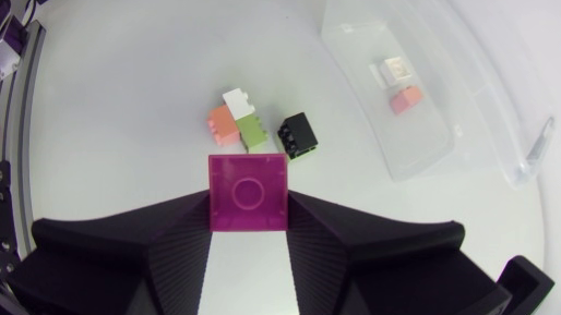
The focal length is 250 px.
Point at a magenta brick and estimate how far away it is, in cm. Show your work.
Position in the image: (248, 194)
Opposite edges: (210, 192), (287, 192)
Apparent size = 287 - 210 = 77 px
Real size ≈ 3.0 cm
Distance = focal length * real size / apparent size = 250 * 3.0 / 77 = 9.7 cm
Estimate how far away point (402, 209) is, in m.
0.240
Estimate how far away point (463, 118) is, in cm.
28.8
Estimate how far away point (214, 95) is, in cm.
28.4
